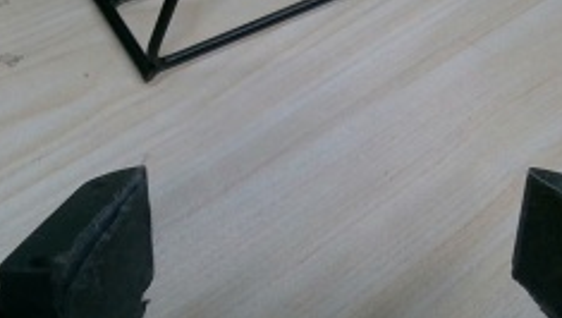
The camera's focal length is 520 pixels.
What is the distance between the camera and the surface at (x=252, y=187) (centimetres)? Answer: 14.5cm
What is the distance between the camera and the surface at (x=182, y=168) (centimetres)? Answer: 14.7cm
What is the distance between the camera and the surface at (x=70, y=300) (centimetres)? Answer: 6.6cm
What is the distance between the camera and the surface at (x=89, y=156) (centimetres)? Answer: 14.6cm
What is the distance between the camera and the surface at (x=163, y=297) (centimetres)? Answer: 12.8cm
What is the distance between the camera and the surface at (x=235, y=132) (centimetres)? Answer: 15.4cm
